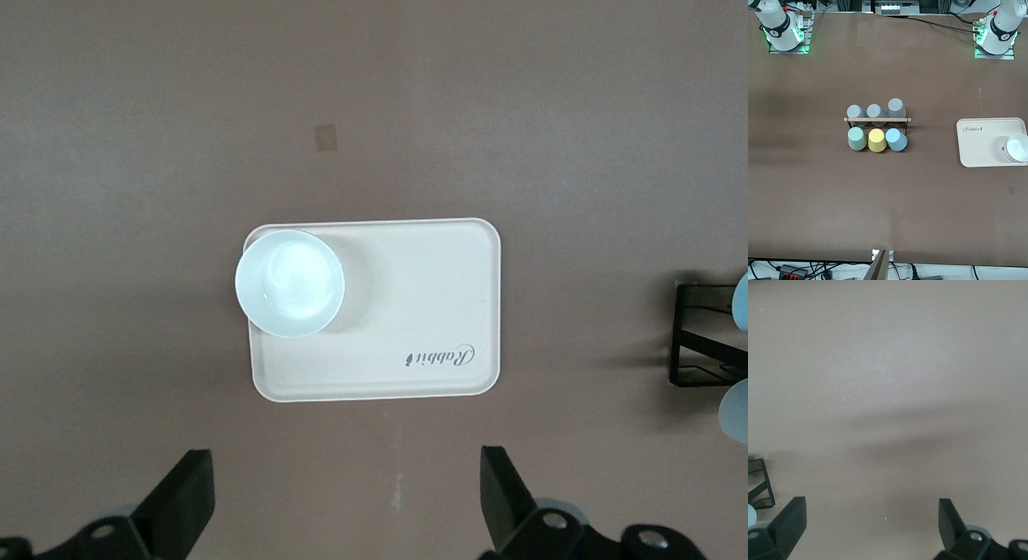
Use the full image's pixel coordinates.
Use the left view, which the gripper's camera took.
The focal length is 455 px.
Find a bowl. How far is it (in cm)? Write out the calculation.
Pixel: (288, 282)
Endpoints: (289, 230), (289, 337)
Apparent size = 337 - 230 = 107 px
True size: about 12.0 cm
Depth = focal length * true size / apparent size = 455 * 12.0 / 107 = 51.0 cm
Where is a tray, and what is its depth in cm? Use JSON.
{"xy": [433, 302], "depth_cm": 55.5}
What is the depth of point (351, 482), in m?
0.588
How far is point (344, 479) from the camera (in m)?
0.587
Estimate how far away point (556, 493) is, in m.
0.594
